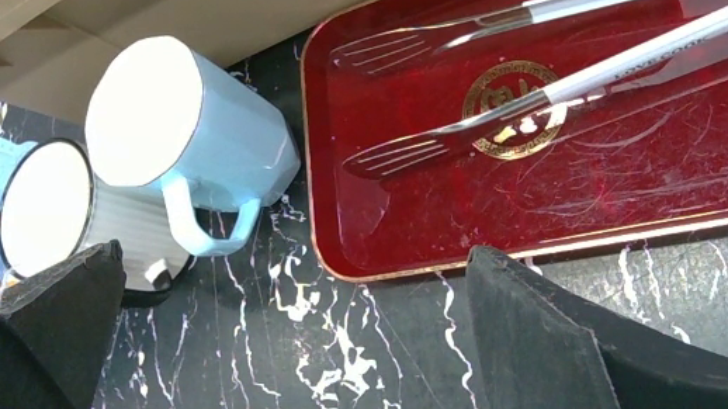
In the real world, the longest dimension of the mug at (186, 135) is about 115 millimeters.
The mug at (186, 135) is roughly 74 millimeters across.
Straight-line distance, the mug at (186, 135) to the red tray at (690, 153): 237 millimeters.
